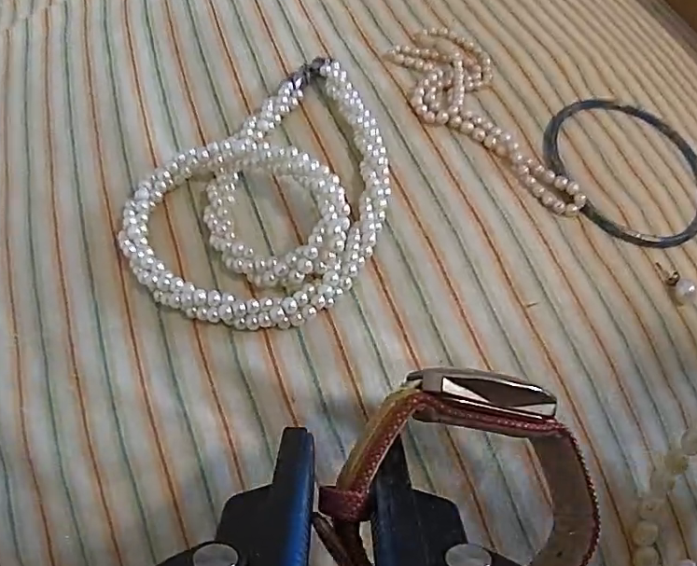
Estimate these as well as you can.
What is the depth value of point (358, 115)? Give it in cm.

19.2 centimeters

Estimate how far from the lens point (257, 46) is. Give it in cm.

21.3 centimeters

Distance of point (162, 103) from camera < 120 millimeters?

no

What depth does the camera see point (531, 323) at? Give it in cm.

16.4 centimeters

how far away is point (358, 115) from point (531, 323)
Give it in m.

0.090 meters

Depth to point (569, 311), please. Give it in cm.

16.7 centimeters

